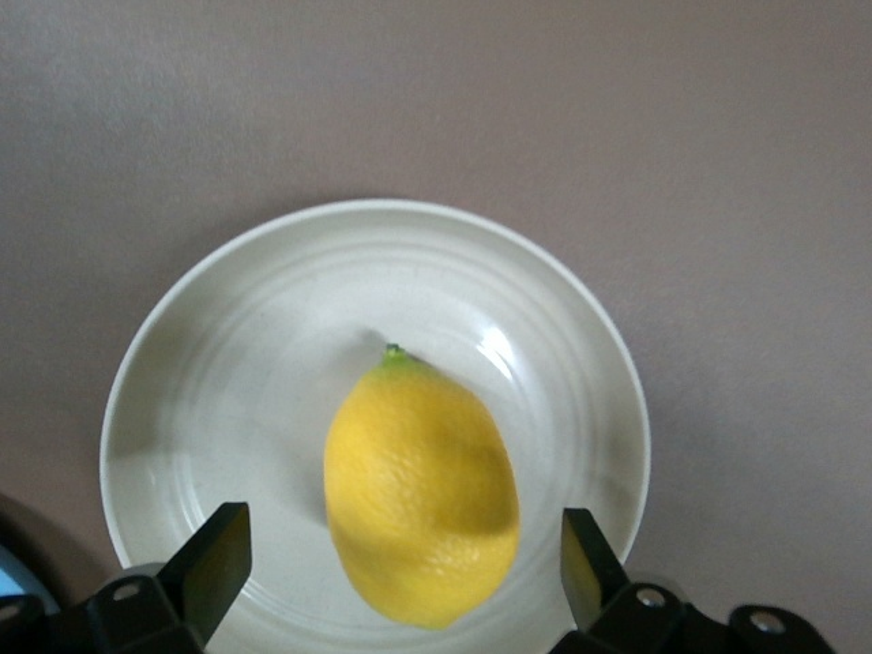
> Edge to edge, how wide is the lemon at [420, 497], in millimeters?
61 mm
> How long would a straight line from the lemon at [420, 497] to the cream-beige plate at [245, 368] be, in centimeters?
9 cm
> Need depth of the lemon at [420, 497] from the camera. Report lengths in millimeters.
154 mm
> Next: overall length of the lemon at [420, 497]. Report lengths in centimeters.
9 cm
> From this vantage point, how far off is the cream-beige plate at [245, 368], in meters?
0.20 m
